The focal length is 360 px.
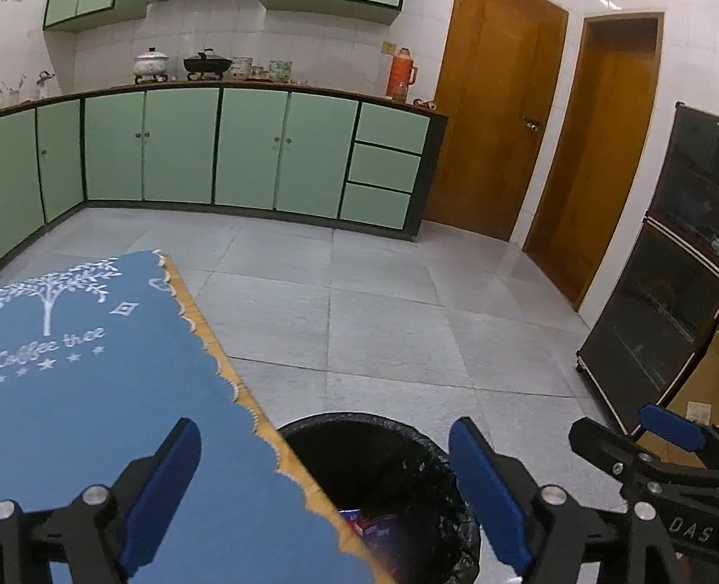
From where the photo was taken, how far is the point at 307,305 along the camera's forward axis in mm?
1319

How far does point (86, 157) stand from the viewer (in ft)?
5.377

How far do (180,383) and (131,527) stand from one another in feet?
0.783

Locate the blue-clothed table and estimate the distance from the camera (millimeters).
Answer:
(61, 392), 216 millimeters

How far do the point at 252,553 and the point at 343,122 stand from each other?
1874 millimetres

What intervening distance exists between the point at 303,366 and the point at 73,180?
74.97 inches

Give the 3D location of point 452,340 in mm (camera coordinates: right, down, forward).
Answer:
(357, 179, 1327)

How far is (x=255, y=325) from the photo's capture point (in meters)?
1.157

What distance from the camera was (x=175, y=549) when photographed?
5.92 inches

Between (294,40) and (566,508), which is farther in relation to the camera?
(294,40)

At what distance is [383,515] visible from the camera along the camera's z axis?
0.536 m

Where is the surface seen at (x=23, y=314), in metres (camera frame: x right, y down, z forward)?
(-0.375, 0.012, 0.272)

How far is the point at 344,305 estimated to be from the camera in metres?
1.370

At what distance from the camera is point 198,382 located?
0.899 ft

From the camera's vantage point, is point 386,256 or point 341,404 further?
point 386,256

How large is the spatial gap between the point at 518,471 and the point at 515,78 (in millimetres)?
2761

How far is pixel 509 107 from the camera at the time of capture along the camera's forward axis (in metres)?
2.174

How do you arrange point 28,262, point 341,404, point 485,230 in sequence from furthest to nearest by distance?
point 485,230 → point 28,262 → point 341,404
